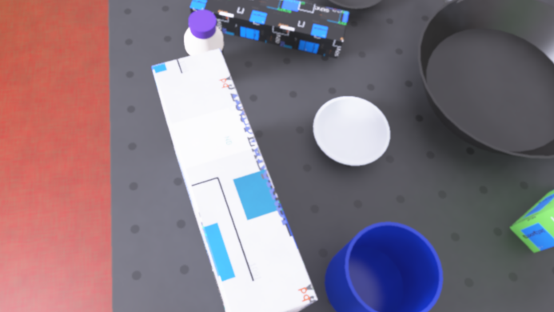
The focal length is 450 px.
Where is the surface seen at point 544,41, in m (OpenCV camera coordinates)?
(0.357, -0.153, 0.630)

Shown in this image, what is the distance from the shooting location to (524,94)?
0.604m

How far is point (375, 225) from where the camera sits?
418 millimetres

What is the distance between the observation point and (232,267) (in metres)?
0.316

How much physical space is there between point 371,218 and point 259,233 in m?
0.226

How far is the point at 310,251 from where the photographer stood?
497 millimetres

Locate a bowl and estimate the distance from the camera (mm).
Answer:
[351,130], 559 mm

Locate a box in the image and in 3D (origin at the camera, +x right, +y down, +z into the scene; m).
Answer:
[232, 194], at (-0.034, 0.029, 0.338)

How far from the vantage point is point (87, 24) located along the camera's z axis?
1.655m

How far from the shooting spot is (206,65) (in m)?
0.383

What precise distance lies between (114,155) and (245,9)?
0.810 feet

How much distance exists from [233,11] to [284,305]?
396mm

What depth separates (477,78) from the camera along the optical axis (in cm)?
60.8

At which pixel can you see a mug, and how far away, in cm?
[386, 282], 48.7 cm

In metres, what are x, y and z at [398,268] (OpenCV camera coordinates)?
(0.131, 0.122, 0.493)

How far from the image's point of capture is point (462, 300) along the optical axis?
1.612 ft
